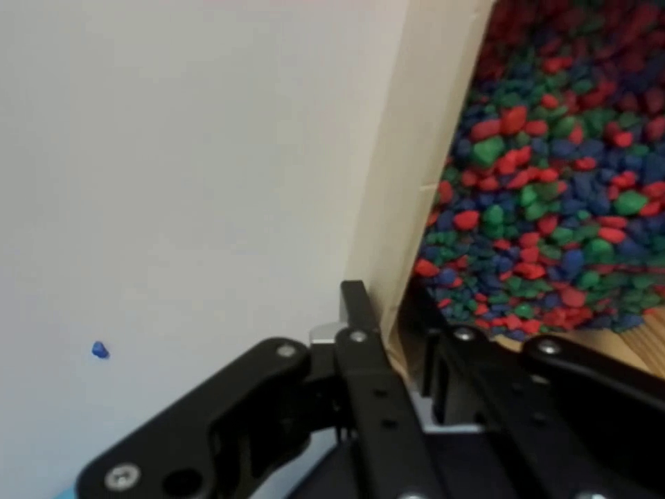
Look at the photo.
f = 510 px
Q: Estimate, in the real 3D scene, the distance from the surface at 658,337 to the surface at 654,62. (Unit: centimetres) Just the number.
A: 11.1
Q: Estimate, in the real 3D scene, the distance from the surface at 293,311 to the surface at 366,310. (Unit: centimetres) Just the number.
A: 8.0
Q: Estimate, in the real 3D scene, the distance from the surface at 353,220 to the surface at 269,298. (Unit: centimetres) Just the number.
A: 5.0
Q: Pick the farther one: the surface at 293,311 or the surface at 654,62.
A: surface at 293,311
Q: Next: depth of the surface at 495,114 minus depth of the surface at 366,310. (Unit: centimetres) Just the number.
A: 3.9
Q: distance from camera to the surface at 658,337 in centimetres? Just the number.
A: 22.2
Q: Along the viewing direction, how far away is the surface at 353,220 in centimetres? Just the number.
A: 20.3
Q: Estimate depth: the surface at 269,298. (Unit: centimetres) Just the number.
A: 21.7
